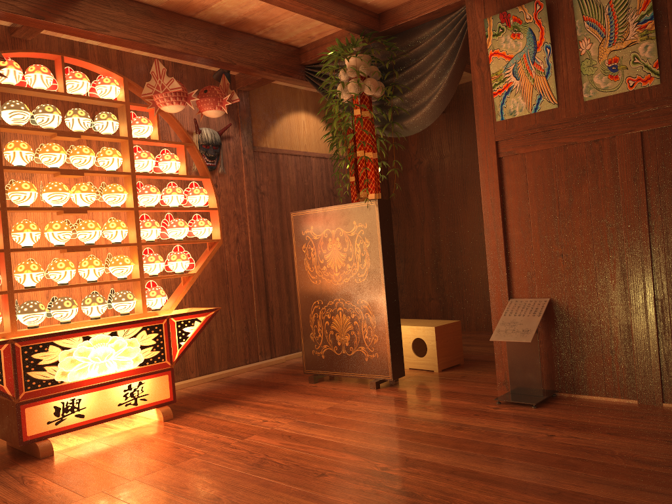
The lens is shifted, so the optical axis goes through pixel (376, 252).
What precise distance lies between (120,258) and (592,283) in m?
2.77

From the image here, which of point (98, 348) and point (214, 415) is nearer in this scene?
point (98, 348)

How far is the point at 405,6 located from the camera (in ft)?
12.6

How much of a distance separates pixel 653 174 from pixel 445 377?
190cm

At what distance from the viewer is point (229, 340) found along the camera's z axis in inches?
190

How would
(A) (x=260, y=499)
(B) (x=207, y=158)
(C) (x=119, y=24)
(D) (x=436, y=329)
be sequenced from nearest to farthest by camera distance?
(A) (x=260, y=499), (C) (x=119, y=24), (D) (x=436, y=329), (B) (x=207, y=158)

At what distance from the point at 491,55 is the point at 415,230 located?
3.11 m

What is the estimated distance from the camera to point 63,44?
3.95m

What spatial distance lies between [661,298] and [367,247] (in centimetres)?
179

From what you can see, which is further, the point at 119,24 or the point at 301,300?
the point at 301,300

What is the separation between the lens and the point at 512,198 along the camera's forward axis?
3.45 metres

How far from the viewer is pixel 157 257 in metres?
3.70

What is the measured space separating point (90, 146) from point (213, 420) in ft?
6.96

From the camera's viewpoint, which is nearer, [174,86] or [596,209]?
[596,209]

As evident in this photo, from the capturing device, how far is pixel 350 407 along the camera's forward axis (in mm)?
3444

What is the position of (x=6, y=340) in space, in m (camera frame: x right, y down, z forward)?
(-1.86, 0.45, 2.92)

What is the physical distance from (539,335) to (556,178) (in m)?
0.91

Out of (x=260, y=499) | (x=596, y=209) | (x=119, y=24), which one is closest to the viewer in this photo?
(x=260, y=499)

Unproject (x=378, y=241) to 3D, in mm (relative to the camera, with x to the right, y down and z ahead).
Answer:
(11, -67, 3825)

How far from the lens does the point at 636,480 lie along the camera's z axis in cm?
212

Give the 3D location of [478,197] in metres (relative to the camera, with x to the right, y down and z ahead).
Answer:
(1.02, -0.55, 5.86)

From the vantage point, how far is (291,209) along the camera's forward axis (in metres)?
5.43

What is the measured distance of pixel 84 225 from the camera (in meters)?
3.38
